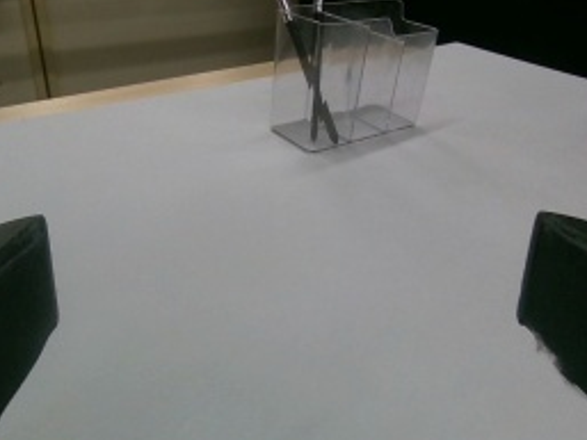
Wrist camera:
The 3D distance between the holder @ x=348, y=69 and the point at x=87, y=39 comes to 132.7 cm.
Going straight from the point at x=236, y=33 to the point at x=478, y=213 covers 158.4 cm.
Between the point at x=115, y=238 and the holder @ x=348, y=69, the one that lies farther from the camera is the holder @ x=348, y=69.
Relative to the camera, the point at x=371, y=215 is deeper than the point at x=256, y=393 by 12.2 cm.
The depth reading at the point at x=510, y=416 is 21.5 cm.
